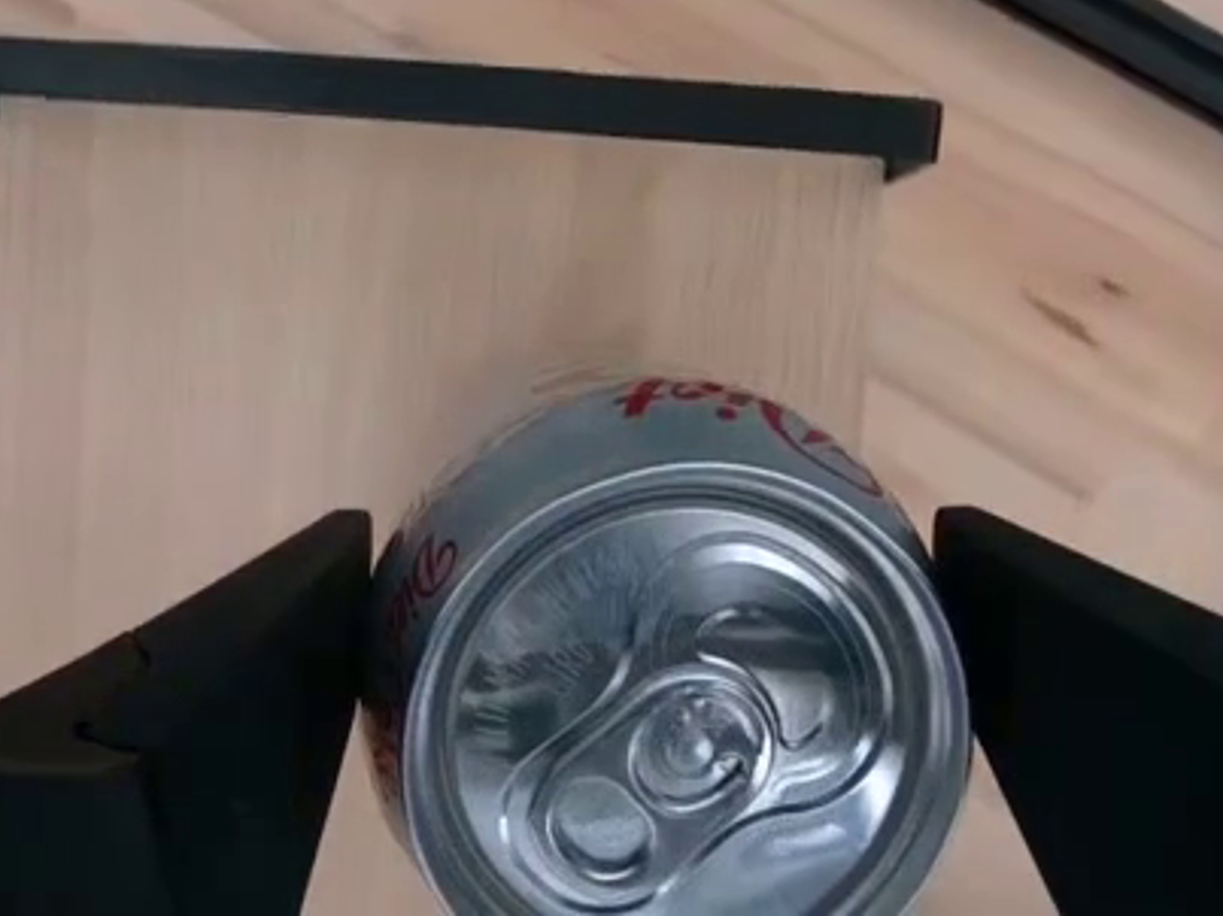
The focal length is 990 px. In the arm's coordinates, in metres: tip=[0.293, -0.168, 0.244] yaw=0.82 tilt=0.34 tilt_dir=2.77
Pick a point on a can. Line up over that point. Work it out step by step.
Can: at (672, 723)
Spot straight below the gripper: (666, 543)
Offset right in the picture ≈ 0.002 m
Offset up in the picture ≈ -0.012 m
Picture right, in the arm's axes = (cos(yaw), sin(yaw)) = (cos(0.82), sin(0.82)) = (0.682, 0.731)
Picture up, in the arm's axes = (-sin(yaw), cos(yaw)) = (-0.731, 0.682)
Move = offset right × picture right + offset up × picture up = 0.002 × (0.682, 0.731) + (-0.012) × (-0.731, 0.682) = (0.010, -0.007) m
Goal = tip + move = (0.293, -0.168) + (0.010, -0.007) = (0.303, -0.175) m
Distance to move = √(0.010² + (-0.007)²) = 0.012 m
Already lined up (within 0.02 m)? 0.012 < 0.02, so yes
